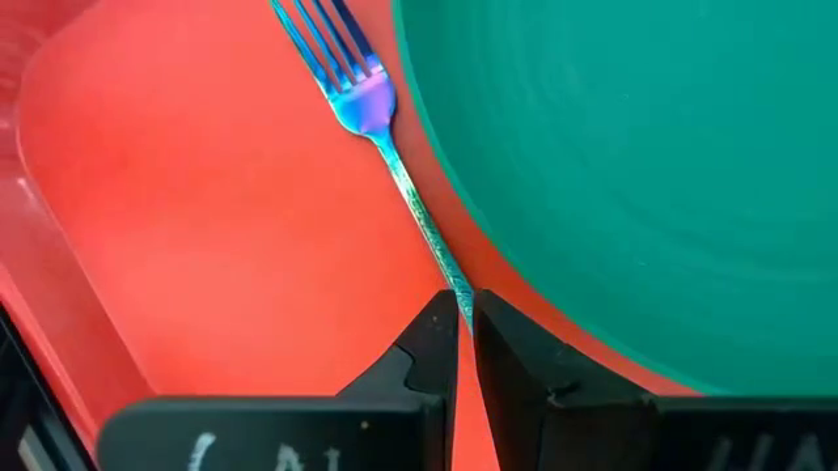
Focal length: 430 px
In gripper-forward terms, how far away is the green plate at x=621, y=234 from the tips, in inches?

About 1.4 inches, forward only.

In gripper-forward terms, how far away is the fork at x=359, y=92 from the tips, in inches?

About 2.5 inches, forward only.

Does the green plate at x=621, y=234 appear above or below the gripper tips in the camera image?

In the camera image, the green plate at x=621, y=234 is above the gripper tips.

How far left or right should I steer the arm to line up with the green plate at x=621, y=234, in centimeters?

5.6 centimeters right to line up with the green plate at x=621, y=234.

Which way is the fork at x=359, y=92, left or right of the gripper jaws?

That's left.

